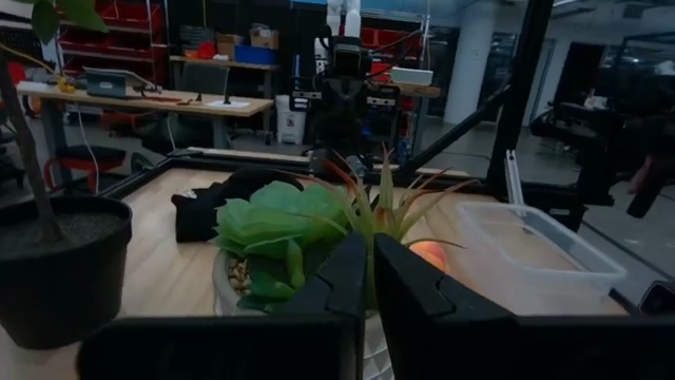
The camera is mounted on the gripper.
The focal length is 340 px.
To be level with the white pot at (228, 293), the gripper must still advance five centimetres.
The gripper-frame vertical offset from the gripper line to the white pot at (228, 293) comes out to six centimetres down.
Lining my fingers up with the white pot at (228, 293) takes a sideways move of seven centimetres to the left.
